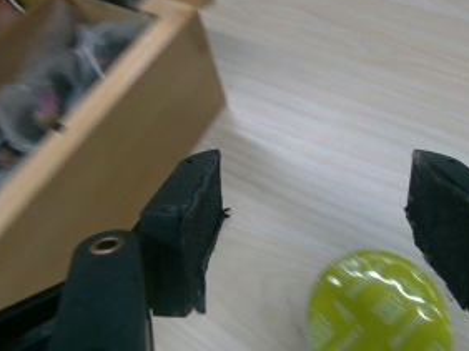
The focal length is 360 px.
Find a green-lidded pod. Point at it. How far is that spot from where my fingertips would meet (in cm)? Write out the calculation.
Where the fingertips would meet: pixel (312, 172), depth: about 11.2 cm
Green-lidded pod: pixel (381, 301), depth: about 13.6 cm
Forward = object depth - fingertip depth = 13.6 - 11.2 = 2.4 cm
Right of the fingertips: about 2.8 cm
Down from the fingertips: about 5.0 cm
Straight-line distance = sqrt(forward^2 + right^2 + down^2) = sqrt(2.4^2 + 2.8^2 + 5.0^2) = 6.2 cm
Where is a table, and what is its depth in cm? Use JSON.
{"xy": [431, 77], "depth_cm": 23.5}
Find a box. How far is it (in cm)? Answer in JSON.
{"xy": [82, 177], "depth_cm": 14.4}
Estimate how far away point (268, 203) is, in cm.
19.8
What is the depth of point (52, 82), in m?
0.17
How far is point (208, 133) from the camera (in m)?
0.22
